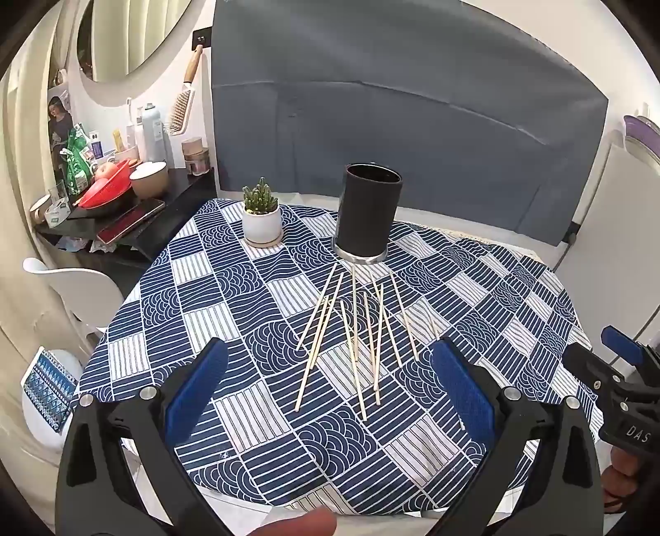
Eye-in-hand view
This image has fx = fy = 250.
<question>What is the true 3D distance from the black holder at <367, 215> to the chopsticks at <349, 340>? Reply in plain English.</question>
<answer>It comes to 209 mm.</answer>
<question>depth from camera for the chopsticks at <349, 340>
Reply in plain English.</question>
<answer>The camera is 349 mm from the chopsticks at <349, 340>.</answer>
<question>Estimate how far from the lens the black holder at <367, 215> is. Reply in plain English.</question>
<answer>Somewhere near 422 mm.</answer>
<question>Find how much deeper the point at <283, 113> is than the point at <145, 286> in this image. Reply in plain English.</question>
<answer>148 mm more distance.</answer>
